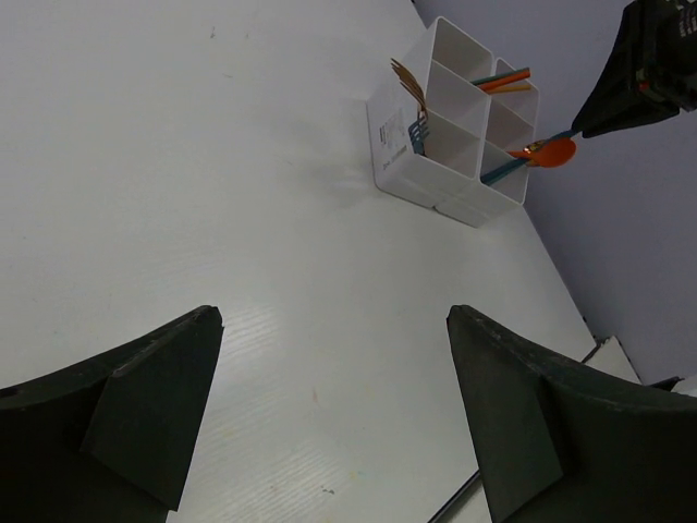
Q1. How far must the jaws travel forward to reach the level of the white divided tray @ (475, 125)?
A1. 36.4 cm

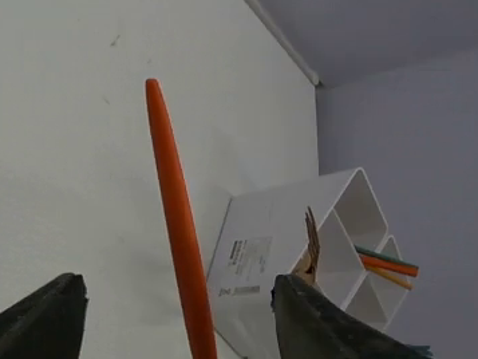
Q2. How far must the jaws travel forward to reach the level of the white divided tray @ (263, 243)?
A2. 20.3 cm

